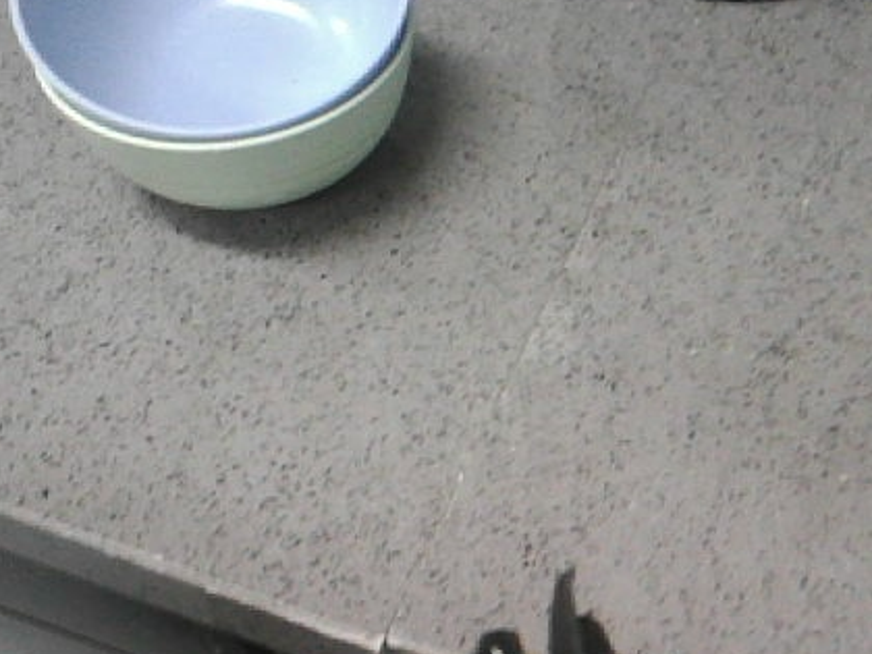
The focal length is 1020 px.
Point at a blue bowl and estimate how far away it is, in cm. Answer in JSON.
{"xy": [210, 38], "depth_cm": 41.8}
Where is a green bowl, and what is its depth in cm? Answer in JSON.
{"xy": [273, 150], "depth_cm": 33.9}
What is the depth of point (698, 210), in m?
0.39
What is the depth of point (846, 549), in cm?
31.5
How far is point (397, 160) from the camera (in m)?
0.41
